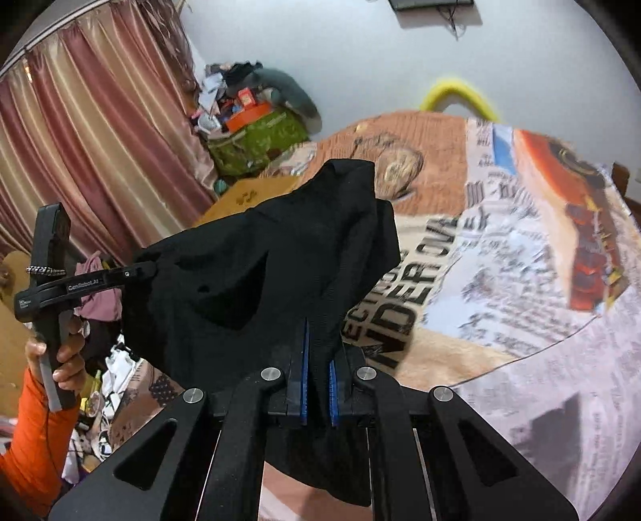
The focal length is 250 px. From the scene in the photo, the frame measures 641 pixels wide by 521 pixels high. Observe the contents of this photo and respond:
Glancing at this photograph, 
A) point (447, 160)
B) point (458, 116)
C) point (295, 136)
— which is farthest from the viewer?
point (295, 136)

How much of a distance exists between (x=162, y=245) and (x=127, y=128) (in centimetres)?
156.8

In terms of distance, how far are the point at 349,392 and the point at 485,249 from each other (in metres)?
0.260

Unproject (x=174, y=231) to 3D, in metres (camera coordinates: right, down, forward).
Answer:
(-0.900, -0.236, 1.433)

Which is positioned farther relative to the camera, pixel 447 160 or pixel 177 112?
pixel 177 112

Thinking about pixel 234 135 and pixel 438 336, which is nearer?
pixel 438 336

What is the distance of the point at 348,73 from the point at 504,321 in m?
1.452

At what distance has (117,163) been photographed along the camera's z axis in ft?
3.557

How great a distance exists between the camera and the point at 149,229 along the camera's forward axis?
4.274 ft

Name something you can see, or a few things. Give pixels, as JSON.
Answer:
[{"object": "pink curtain", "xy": [92, 132]}]

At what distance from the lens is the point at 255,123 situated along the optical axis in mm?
1231

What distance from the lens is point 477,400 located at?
0.443 ft

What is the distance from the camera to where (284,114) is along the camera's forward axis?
135.1 centimetres

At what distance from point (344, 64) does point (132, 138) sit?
137.2cm

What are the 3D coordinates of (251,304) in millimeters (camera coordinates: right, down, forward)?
(-42, 26, 166)

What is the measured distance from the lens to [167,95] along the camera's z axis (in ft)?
4.043

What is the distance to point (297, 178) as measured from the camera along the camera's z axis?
71.8 cm

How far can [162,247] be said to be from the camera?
253mm
